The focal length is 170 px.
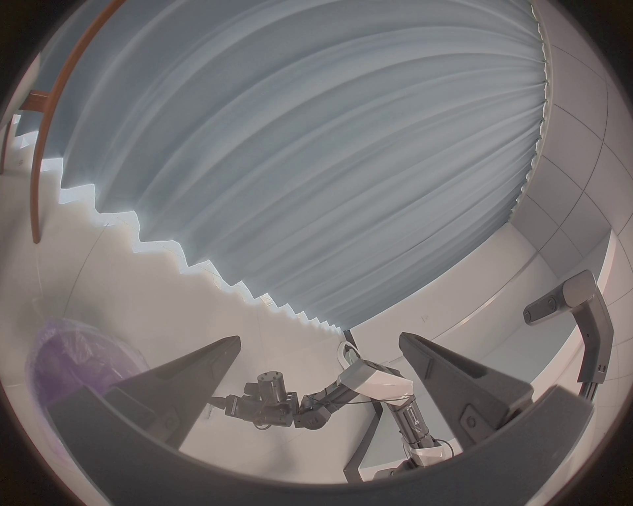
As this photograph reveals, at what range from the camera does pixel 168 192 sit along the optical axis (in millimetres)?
396

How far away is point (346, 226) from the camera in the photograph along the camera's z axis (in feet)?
2.577

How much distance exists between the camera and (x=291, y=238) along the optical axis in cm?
69.7

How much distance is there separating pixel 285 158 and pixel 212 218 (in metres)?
0.338

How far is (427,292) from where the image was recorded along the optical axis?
1.808m

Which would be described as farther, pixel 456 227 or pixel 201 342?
pixel 456 227

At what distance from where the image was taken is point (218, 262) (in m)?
0.734

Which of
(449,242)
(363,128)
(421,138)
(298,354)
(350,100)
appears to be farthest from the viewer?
(449,242)

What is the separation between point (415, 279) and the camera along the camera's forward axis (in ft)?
4.989

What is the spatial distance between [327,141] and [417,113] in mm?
339

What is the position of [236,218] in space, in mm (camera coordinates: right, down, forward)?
(-277, -125, 553)

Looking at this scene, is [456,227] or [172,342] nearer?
[172,342]

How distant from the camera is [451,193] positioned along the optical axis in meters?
0.819

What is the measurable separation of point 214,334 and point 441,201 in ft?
4.363

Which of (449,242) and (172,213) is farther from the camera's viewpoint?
(449,242)

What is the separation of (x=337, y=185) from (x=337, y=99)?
308 mm

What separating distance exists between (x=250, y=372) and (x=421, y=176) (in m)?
1.164

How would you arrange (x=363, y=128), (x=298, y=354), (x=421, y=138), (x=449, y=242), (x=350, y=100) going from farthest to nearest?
1. (x=449, y=242)
2. (x=298, y=354)
3. (x=421, y=138)
4. (x=363, y=128)
5. (x=350, y=100)

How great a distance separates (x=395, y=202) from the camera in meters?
0.749

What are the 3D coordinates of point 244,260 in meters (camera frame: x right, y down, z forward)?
(-0.326, 0.024, 0.732)

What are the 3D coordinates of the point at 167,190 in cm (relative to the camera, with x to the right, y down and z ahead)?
(-45.4, -19.5, 39.8)

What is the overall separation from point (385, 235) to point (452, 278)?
1529 mm

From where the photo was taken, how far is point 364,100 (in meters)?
0.419
